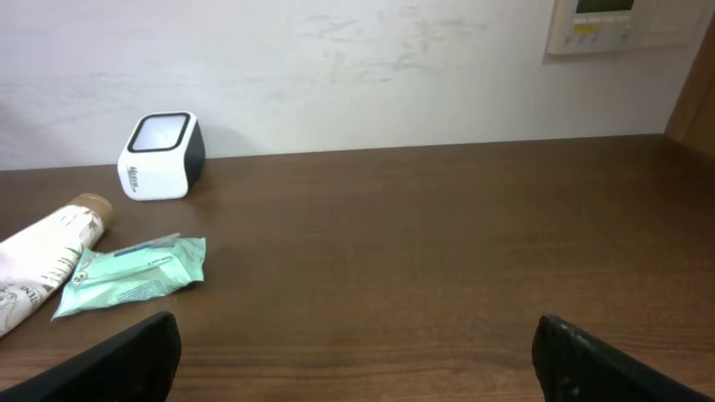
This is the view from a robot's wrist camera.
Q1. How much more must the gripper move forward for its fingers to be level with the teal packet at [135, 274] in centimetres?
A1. Around 19.5 cm to go.

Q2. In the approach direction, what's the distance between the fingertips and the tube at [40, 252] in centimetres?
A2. 21.9 cm from the fingertips.

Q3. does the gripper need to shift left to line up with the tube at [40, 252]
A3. Yes

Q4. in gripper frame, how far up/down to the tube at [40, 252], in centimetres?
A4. The up/down offset of the tube at [40, 252] from the tool axis, in the end effector's frame, is 11.9 cm down.

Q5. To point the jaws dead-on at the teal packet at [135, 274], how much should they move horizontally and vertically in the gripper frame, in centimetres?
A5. It's 19.9 cm to the left and 12.6 cm down.

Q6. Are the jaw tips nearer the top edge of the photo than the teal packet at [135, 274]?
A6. No.

